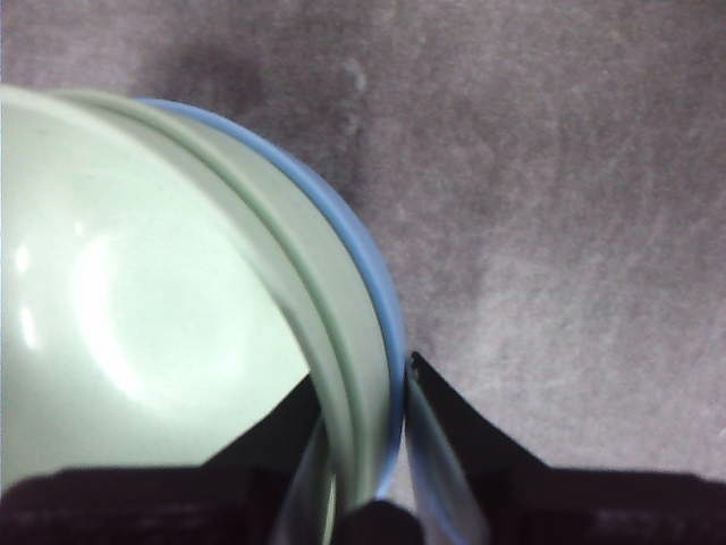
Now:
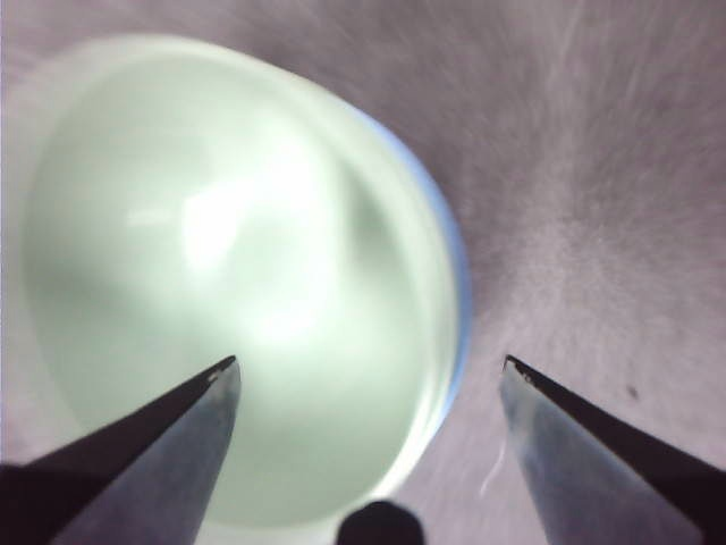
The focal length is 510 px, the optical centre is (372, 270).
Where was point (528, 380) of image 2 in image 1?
on the gripper
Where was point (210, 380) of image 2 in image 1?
on the gripper
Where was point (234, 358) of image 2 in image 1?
on the gripper
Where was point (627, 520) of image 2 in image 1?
on the gripper
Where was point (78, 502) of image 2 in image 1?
on the gripper
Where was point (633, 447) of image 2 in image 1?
on the gripper
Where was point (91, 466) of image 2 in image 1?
on the gripper
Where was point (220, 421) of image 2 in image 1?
on the gripper
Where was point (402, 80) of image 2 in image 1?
out of view
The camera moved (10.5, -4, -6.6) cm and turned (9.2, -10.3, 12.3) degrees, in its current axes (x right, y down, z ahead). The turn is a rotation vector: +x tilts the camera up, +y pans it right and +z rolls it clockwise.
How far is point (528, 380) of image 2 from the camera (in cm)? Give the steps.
Same point in image 1: it moves with the camera, so can't triangulate
Estimated depth ≈ 11.5 cm
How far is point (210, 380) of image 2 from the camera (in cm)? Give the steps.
Same point in image 1: it moves with the camera, so can't triangulate
Estimated depth ≈ 11.2 cm
